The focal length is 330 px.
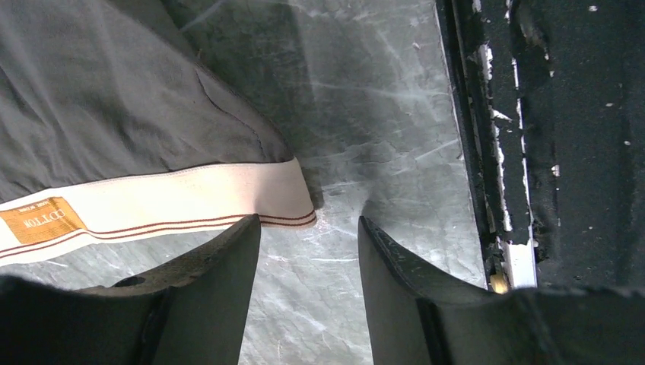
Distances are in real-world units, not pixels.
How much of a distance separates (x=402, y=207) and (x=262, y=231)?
71mm

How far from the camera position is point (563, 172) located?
12.1cm

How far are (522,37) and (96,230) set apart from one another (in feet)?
0.715

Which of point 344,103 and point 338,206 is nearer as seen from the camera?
point 344,103

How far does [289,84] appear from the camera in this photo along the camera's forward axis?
128 mm

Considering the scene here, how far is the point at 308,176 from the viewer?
0.146 metres

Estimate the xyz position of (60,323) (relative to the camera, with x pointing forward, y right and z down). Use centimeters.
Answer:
(4.1, -3.3, 1.8)

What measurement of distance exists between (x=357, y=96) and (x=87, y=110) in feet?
0.403

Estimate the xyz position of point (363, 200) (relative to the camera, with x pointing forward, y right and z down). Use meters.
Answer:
(0.146, 0.019, 0.007)

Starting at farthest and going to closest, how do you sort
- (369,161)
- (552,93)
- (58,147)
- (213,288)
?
(58,147) → (369,161) → (552,93) → (213,288)

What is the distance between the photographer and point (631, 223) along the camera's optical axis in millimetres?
125

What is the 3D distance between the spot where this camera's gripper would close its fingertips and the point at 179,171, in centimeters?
6.6

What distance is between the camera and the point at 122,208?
0.563 feet

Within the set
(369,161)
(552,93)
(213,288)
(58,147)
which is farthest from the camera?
(58,147)

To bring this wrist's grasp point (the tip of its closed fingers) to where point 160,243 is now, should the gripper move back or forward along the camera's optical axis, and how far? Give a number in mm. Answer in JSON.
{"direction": "forward", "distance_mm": 38}

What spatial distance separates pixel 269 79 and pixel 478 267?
0.407ft

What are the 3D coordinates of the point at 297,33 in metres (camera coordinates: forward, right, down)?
(0.119, -0.009, -0.055)

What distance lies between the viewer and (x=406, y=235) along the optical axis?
150 mm

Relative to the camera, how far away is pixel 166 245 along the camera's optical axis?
18.6 centimetres

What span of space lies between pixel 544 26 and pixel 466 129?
0.039 metres

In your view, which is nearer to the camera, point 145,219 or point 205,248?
point 205,248

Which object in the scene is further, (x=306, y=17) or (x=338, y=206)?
(x=338, y=206)

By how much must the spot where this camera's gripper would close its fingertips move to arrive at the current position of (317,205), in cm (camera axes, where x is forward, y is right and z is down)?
(0.3, 0.4, -0.8)

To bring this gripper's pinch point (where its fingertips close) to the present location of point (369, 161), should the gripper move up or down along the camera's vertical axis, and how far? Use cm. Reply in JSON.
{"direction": "up", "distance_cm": 2.7}

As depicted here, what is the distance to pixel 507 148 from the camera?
12.2cm

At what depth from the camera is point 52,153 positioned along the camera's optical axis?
164mm

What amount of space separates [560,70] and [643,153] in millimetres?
43
